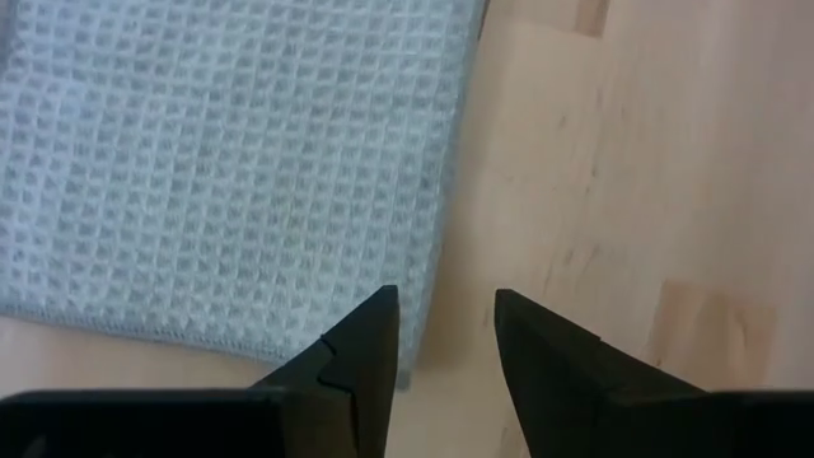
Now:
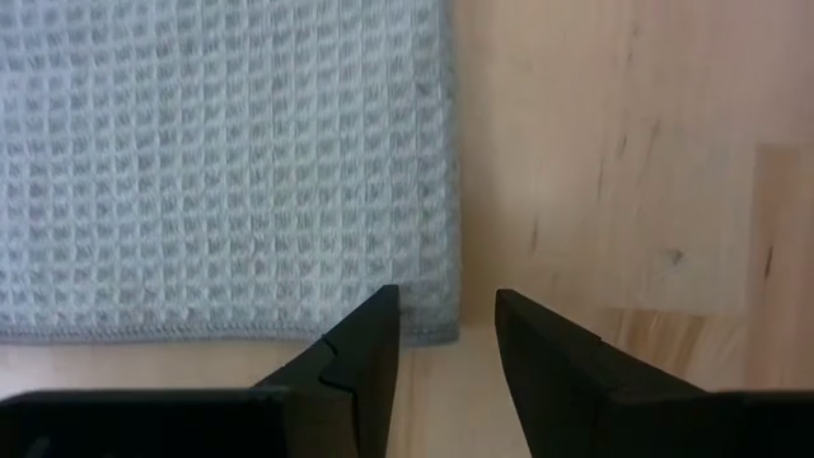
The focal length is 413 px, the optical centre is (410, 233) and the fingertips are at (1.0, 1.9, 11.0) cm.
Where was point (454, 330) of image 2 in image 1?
[412, 379]
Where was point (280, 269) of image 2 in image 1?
[275, 299]
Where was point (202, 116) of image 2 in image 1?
[237, 159]
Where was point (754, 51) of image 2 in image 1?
[677, 208]
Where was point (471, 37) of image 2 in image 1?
[471, 150]
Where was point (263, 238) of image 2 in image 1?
[268, 271]
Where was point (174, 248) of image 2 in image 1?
[188, 264]
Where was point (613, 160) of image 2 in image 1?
[560, 267]
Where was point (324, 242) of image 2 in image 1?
[319, 285]
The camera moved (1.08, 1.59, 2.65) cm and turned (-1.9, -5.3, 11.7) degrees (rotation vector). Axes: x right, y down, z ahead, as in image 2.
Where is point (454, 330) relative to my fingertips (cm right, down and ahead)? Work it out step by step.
Match in image 1: (412, 379)
Lens distortion: small
Corrected for the turn = (412, 379) rotated by (1.9, 5.3, -11.7) degrees = (478, 358)
Disparity in y = 358 - 330 = 28 px
Pixels from centre = 358 - 233 = 125 px
Depth = (focal length * move down - pixels from centre * move ahead) / disparity = (413 * 1.59 - 125 * 2.65) / 28 = (656.67 - 331.25) / 28 = 325.42 / 28 = 11.6 cm
Right of the camera = (x - centre x) * depth / focal length = (454 - 410) * 11.6 / 413 = 1.2 cm
Down from the camera = (y - centre y) * depth / focal length = (330 - 233) * 11.6 / 413 = 2.7 cm
From the fingertips = (right, down, depth) - fingertips = (1.2, 2.7, 11.6) - (1.0, 1.9, 11.0) = (0.2, 0.8, 0.6) cm
Between the fingers? yes
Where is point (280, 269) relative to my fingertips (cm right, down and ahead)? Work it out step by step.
Match in image 1: (275, 299)
Lens distortion: small
Corrected for the turn = (275, 299) rotated by (1.9, 5.3, -11.7) degrees = (331, 305)
Disparity in x = 331 - 280 = 51 px
Pixels from centre = 331 - 410 = -79 px
Depth = (focal length * move right - pixels from centre * move ahead) / disparity = (413 * 1.08 - (-79) * 2.65) / 51 = (446.04 - (-209.35)) / 51 = 655.39 / 51 = 12.9 cm
Right of the camera = (x - centre x) * depth / focal length = (280 - 410) * 12.9 / 413 = -4.1 cm
Down from the camera = (y - centre y) * depth / focal length = (269 - 233) * 12.9 / 413 = 1.1 cm
From the fingertips = (right, down, depth) - fingertips = (-4.1, 1.1, 12.9) - (1.0, 1.9, 11.0) = (-5.1, -0.8, 1.9) cm
Between the fingers? no
